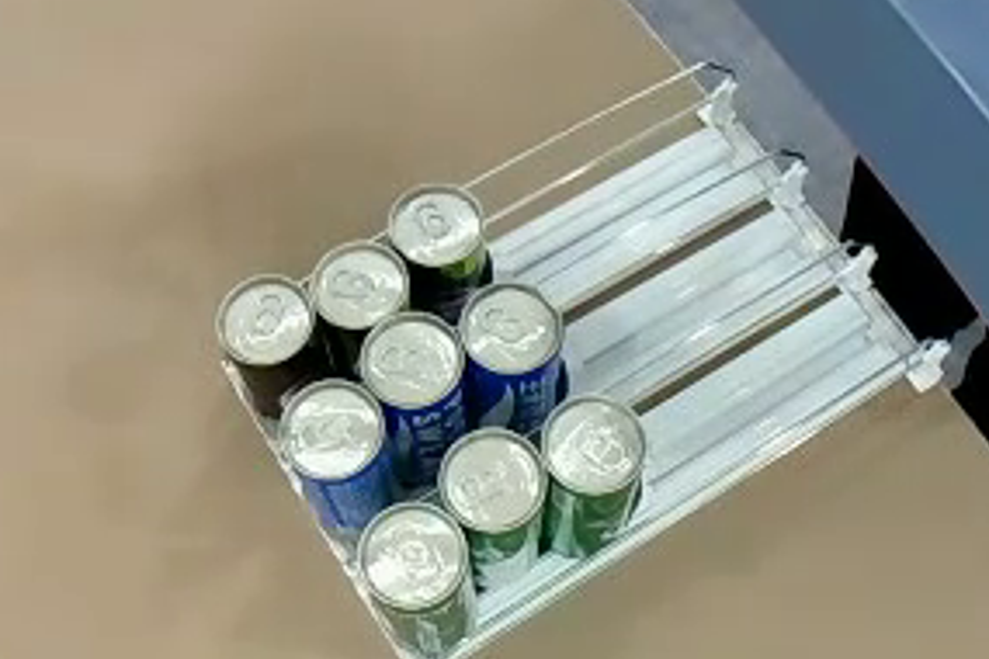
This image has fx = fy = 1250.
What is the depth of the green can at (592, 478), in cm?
59.7
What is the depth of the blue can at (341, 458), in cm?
60.6
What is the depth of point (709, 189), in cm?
81.5
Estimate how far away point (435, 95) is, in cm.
82.8
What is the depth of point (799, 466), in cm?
75.8
